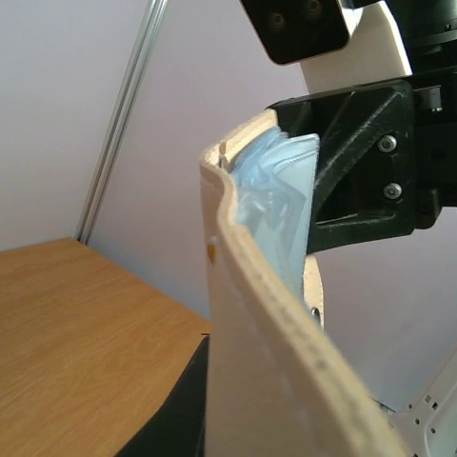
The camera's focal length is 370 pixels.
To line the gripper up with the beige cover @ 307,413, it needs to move 0.009 meters right.
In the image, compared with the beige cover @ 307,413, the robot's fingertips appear higher.
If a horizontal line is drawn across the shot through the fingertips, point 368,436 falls below it.
